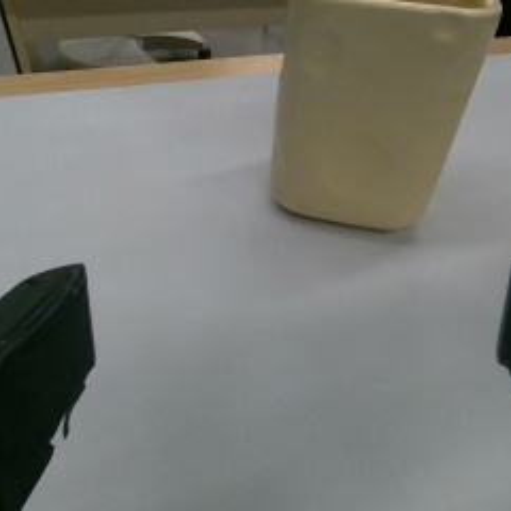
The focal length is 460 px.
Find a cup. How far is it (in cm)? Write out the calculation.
Location: (377, 105)
Endpoints: (277, 96), (461, 117)
Apparent size = √((461 − 277)² + (117 − 96)²) = 185 px
Real size ≈ 8.1 cm
Distance = focal length × real size ÷ apparent size = 460 × 8.1 ÷ 185 = 20.1 cm
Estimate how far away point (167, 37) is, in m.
1.883
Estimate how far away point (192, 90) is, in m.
0.366
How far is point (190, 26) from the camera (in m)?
1.364
